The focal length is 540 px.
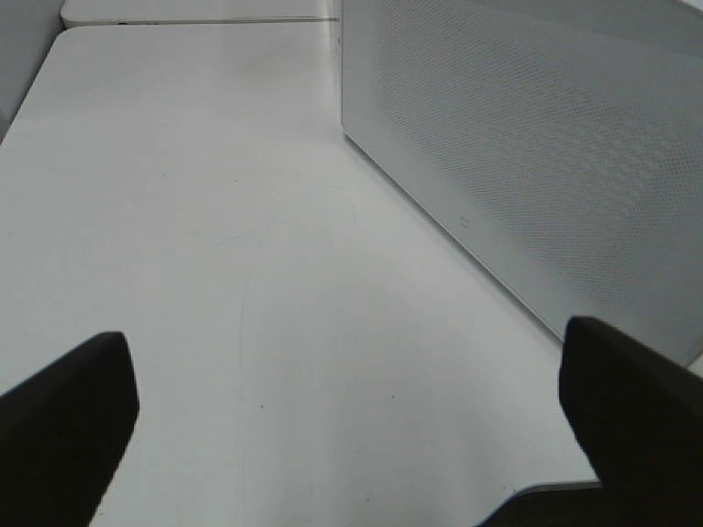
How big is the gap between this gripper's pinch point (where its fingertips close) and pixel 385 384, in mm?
279

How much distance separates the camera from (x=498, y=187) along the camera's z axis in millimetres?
387

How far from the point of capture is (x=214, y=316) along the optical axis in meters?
0.42

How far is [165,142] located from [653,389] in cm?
53.6

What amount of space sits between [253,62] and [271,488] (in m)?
0.48

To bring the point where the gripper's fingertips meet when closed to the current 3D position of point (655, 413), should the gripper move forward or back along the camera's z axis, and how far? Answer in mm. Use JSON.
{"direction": "back", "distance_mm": 31}

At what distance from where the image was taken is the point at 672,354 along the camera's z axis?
32.1 cm

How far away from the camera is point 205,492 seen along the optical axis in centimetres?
34.3

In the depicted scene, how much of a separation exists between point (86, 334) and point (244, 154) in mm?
225

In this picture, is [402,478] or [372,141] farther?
[372,141]

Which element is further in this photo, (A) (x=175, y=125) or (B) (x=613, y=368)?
(A) (x=175, y=125)

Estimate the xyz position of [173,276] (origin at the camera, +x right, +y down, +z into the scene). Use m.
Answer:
(-0.145, 0.030, 0.448)

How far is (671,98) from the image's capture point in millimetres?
255

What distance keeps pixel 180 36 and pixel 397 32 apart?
1.250 ft

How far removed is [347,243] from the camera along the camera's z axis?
18.57 inches

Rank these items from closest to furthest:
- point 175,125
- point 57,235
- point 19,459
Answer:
point 19,459
point 57,235
point 175,125

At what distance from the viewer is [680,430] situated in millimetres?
83

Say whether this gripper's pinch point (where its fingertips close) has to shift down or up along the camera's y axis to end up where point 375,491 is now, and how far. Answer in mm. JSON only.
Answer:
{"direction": "down", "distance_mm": 127}

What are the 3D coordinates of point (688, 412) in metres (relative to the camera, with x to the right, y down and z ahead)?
(0.051, 0.026, 0.082)

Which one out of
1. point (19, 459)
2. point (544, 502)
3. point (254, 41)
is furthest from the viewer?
point (254, 41)

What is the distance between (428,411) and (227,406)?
0.457 ft

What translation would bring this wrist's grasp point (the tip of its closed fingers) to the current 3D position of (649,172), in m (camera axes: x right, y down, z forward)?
(0.155, -0.066, 0.161)

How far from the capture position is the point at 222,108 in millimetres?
589

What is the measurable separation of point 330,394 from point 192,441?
96mm

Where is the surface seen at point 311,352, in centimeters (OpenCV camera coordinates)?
(-2.8, 8.5, 40.4)

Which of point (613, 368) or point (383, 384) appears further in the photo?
point (383, 384)

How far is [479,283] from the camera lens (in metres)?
0.45
